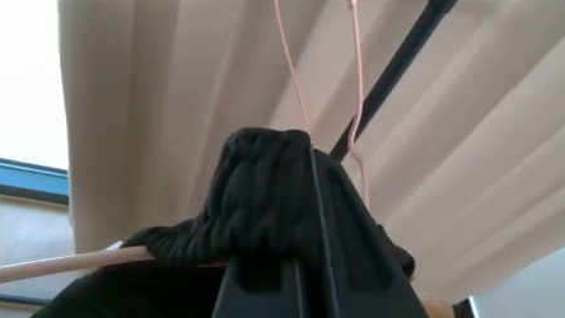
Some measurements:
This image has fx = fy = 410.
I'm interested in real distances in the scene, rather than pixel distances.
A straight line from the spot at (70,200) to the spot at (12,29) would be 42.7 cm long.
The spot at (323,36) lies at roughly 67.5 cm from the camera.
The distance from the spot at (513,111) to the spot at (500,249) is 60.5 cm.
